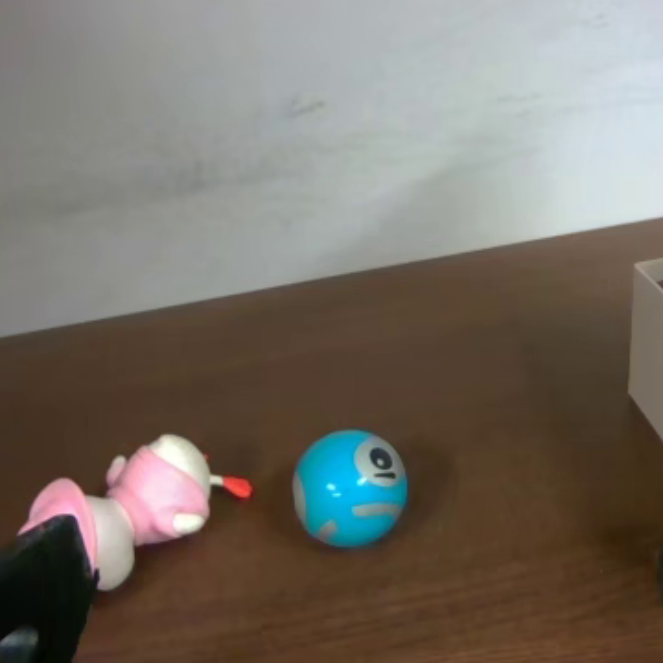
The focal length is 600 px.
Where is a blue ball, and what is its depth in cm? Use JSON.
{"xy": [348, 477], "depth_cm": 28.8}
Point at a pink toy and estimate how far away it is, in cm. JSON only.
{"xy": [151, 512], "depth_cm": 32.0}
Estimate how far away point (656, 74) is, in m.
0.555
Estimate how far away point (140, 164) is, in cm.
57.0
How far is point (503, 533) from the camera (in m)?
0.309
